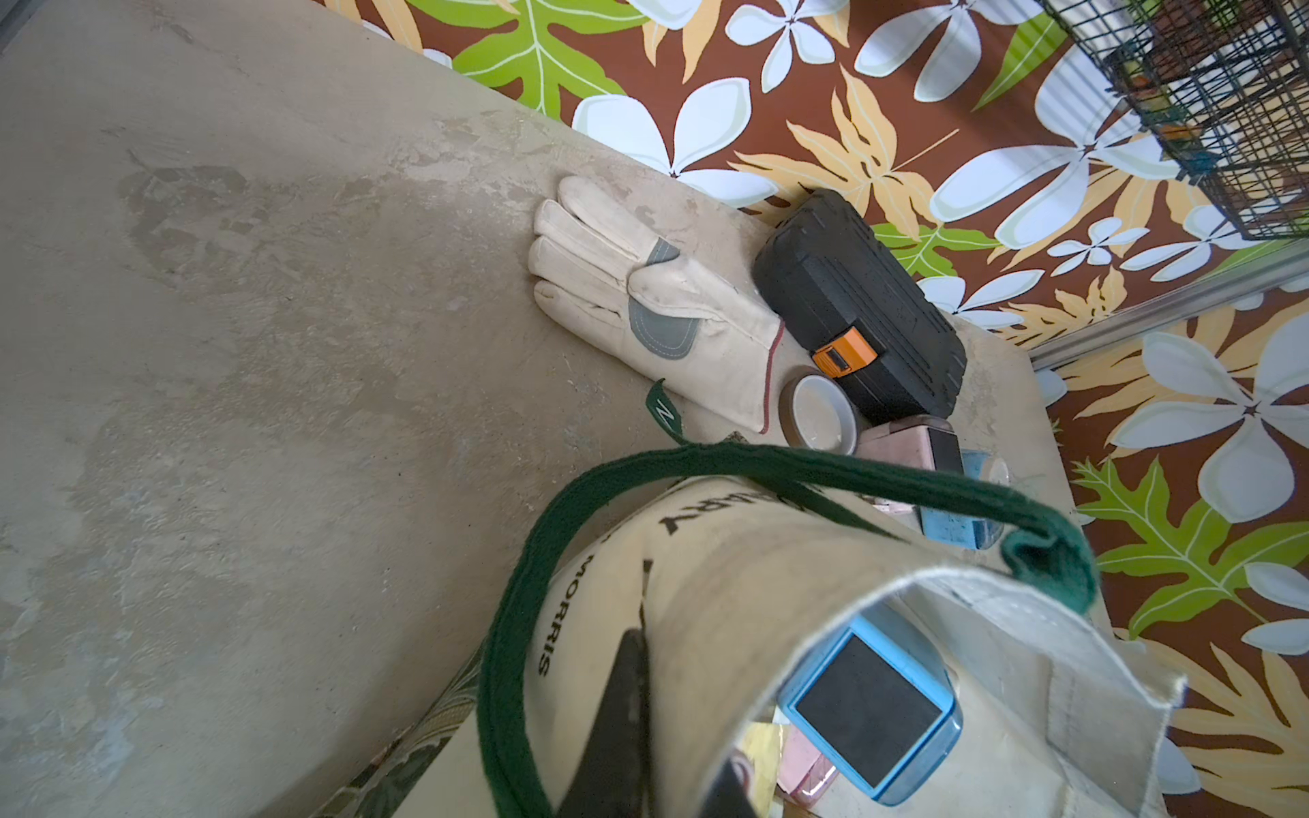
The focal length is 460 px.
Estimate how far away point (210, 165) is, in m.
0.277
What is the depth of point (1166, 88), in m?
0.263
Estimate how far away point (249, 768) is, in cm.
20.6
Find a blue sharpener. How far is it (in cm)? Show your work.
Location: (870, 716)
Endpoints: (827, 757), (936, 650)
Apparent size = sqrt((936 - 827)**2 + (757 - 650)**2) = 153 px
Real size ~ 6.4 cm
Distance from the camera = focal length * real size / apparent size = 460 * 6.4 / 153 = 19.2 cm
